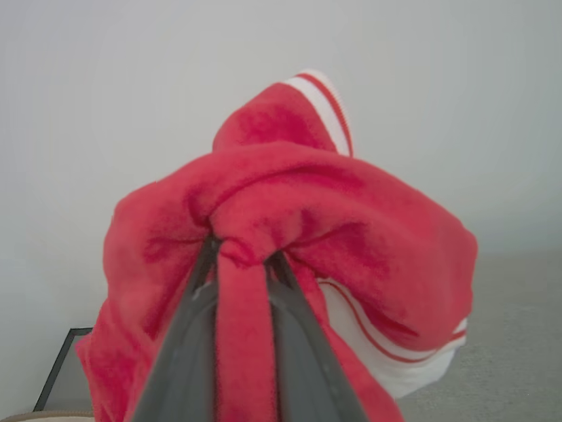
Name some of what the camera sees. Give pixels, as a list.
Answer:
- garment (297, 213)

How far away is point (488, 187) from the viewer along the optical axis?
21.40 inches

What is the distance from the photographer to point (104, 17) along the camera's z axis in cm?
34.5

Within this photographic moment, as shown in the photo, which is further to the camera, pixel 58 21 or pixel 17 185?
pixel 17 185

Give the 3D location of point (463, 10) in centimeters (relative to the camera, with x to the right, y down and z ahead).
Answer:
(20.4, -22.5, 37.7)

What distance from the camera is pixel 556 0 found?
0.377 m

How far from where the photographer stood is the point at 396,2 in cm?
36.6

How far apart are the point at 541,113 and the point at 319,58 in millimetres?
313

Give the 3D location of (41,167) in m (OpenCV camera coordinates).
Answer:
(-0.363, -0.065, 0.462)

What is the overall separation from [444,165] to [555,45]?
18.9 centimetres

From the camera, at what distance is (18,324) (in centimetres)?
59.6

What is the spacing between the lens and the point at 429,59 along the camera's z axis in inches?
16.15

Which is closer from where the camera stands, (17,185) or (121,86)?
(121,86)

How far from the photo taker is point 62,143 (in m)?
0.440

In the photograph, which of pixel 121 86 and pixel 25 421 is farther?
pixel 25 421

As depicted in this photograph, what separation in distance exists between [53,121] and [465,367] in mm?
577

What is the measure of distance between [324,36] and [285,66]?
2.16 inches

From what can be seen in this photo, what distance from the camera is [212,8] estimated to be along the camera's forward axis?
351 millimetres
